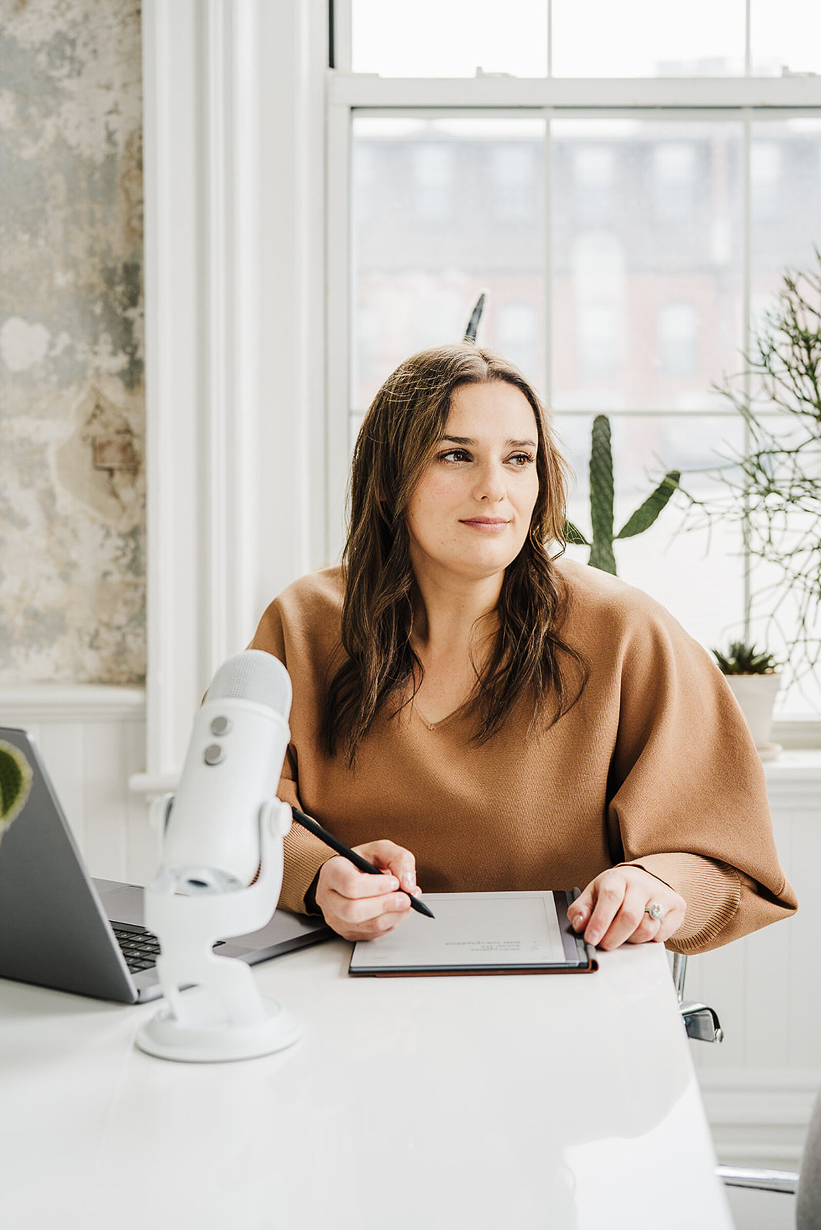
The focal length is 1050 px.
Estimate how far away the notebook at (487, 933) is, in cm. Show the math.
Opposite edges: (352, 952), (593, 949)
Real size parallel to the image plane ≈ 23.3 cm
Apparent size = √((593 - 352)² + (952 - 949)²) = 241 px
Distance from the camera = focal length · real size / apparent size = 1050 · 23.3 / 241 = 101.5 cm
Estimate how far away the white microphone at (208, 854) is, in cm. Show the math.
Opposite edges: (224, 664), (221, 1062)
Real size parallel to the image plane ≈ 29.3 cm
Apparent size = √((224 - 221)² + (1062 - 664)²) = 398 px
Distance from the camera = focal length · real size / apparent size = 1050 · 29.3 / 398 = 77.3 cm
